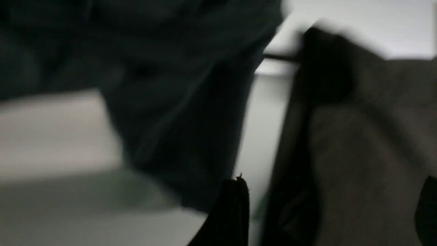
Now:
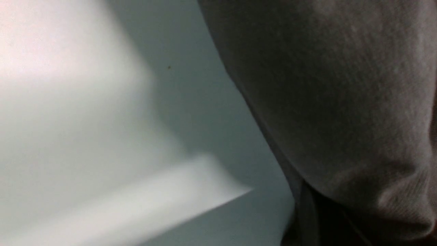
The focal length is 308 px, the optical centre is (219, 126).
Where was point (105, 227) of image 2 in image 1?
out of view
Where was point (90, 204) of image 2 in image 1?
out of view
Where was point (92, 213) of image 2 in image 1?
out of view
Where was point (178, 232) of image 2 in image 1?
out of view
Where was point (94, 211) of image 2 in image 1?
out of view
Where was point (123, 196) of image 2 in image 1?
out of view
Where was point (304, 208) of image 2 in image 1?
on the gripper
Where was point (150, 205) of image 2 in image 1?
out of view
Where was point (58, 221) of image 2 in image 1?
out of view
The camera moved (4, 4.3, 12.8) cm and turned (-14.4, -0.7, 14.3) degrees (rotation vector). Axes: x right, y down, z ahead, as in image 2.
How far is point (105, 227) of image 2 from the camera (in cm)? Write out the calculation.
Same point in image 1: out of view, so can't triangulate
Estimated depth ~ 9.3 cm
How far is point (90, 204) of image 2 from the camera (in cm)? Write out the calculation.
Same point in image 1: out of view, so can't triangulate
Estimated depth ~ 9.0 cm
